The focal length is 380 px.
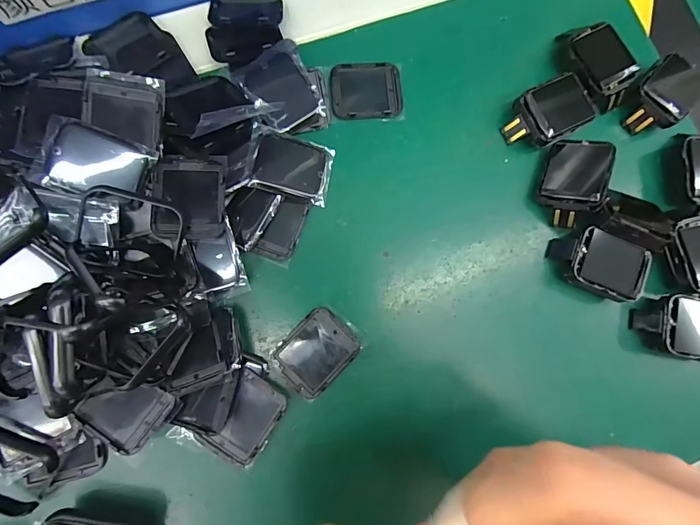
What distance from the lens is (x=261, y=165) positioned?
0.20 m

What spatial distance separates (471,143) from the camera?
0.22 meters

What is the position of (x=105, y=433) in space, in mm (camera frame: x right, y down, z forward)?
(-111, 78, 173)

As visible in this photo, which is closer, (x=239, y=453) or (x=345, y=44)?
(x=239, y=453)

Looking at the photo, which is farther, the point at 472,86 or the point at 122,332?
the point at 472,86

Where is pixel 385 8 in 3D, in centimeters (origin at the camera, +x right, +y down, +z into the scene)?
(2.1, -15.2, 22.9)

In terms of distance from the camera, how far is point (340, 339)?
201mm

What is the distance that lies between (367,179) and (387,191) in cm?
1.3

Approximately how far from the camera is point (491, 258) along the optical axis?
21.5 cm

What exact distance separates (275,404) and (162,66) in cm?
18.7

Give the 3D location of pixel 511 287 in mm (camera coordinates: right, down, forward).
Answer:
(90, 14, 214)

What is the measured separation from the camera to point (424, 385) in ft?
0.66

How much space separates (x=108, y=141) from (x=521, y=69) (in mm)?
231

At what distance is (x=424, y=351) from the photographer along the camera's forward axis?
204 mm

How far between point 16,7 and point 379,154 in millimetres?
188

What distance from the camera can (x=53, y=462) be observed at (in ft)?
0.55

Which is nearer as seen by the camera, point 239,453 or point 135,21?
point 239,453

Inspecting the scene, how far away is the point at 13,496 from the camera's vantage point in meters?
0.18

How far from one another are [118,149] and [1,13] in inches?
3.46

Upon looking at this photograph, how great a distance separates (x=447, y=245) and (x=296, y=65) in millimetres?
127

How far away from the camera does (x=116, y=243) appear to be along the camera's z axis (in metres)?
0.18
